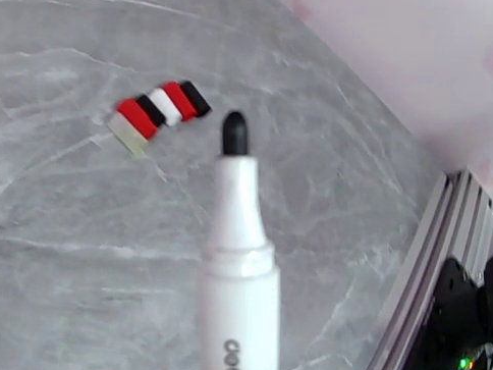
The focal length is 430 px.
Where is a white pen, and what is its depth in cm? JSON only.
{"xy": [238, 280], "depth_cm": 6.7}
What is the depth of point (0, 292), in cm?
24.0
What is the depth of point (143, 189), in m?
0.333
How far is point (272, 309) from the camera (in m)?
0.070
